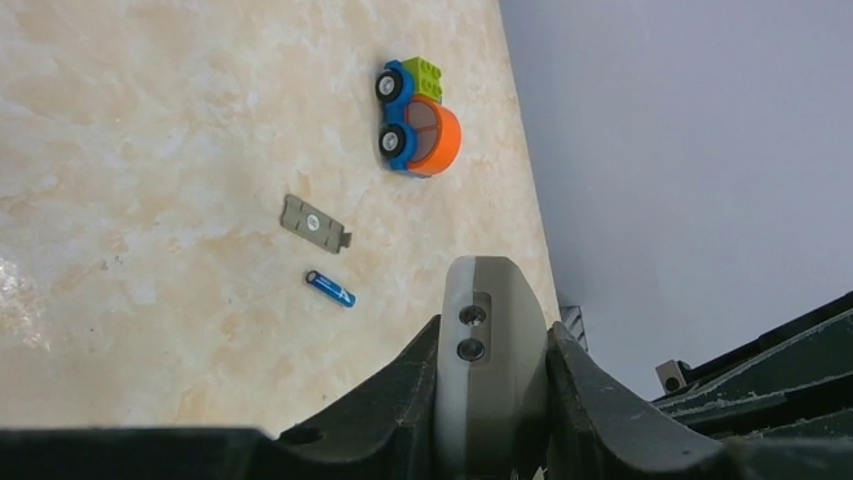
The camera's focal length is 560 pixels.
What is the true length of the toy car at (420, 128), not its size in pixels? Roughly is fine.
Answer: 10 cm.
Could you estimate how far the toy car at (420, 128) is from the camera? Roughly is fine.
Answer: 47 cm.
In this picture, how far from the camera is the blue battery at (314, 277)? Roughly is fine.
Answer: 39 cm.
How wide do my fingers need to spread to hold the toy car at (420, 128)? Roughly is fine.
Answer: 6 cm.
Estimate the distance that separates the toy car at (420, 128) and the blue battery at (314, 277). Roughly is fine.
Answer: 16 cm.
